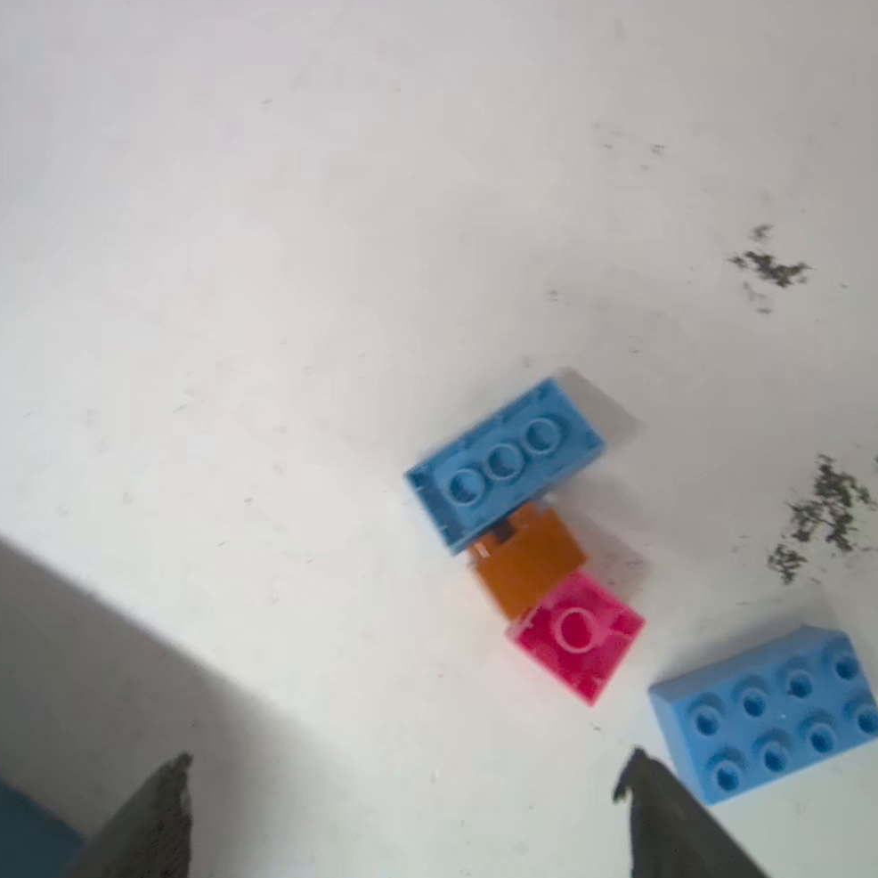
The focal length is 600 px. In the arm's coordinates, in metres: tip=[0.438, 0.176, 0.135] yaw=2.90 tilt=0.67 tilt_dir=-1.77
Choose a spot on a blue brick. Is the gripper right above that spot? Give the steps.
Blue brick: at (506, 463)
Where the gripper would land: (417, 672)
Gap right in the picture: about 0.033 m
Gap up in the picture: about 0.068 m
Picture right, in the arm's axes = (cos(yaw), sin(yaw)) = (cos(2.90), sin(2.90)) = (-0.971, 0.239)
Picture up, in the arm's axes = (-sin(yaw), cos(yaw)) = (-0.239, -0.971)
Move = gap right * picture right + gap up * picture up = 0.033 * (-0.971, 0.239) + 0.068 * (-0.239, -0.971) = (-0.048, -0.058) m
Target = tip + move = (0.438, 0.176) + (-0.048, -0.058) = (0.390, 0.118) m
Distance to move = sqrt((-0.048)^2 + (-0.058)^2) = 0.075 m
Lined up (within 0.02 m)? 0.075 >= 0.02, so no
